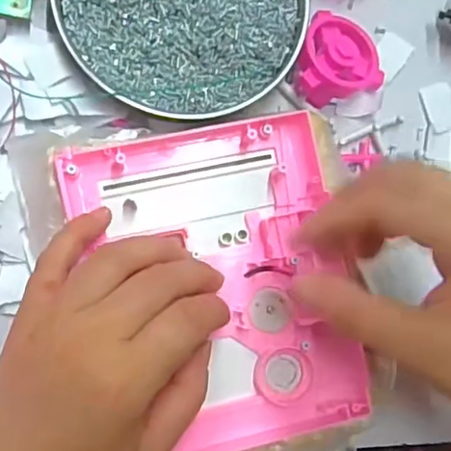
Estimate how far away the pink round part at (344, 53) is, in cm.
33.6
